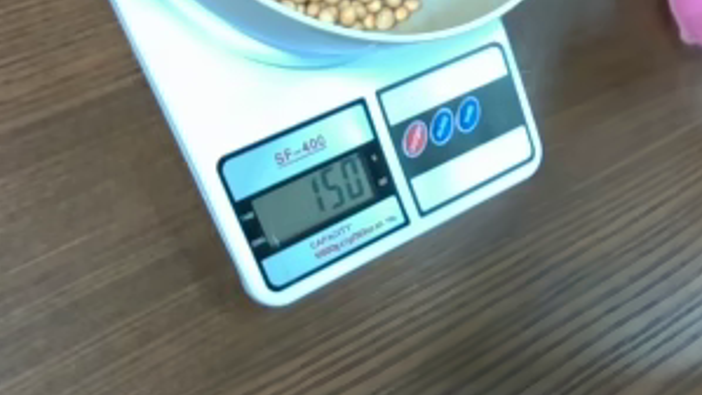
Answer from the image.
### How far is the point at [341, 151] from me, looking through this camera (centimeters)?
It's roughly 30.7 centimeters from the lens.

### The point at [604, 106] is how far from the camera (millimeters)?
388 millimeters, roughly.

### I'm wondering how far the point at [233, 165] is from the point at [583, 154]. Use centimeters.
Just about 18.4 centimeters.

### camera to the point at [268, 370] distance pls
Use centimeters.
Somewhere near 30.4 centimeters.

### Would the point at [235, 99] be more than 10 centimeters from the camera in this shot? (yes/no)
Yes.

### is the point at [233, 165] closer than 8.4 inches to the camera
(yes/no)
No.

